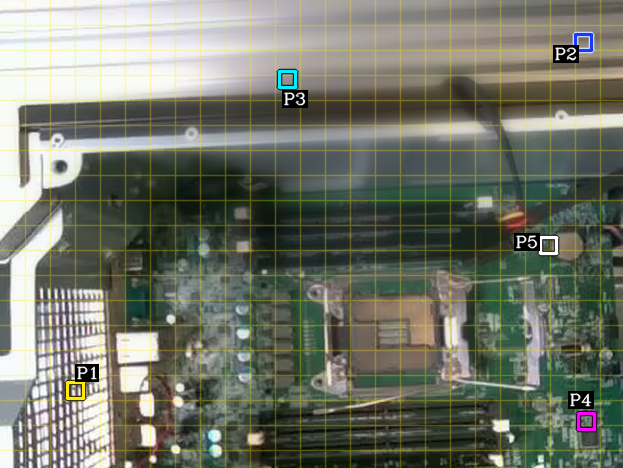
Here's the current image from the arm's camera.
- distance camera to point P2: 37.8 cm
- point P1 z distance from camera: 28.5 cm
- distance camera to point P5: 34.7 cm
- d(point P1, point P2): 37.8 cm
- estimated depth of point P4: 33.3 cm
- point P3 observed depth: 39.1 cm
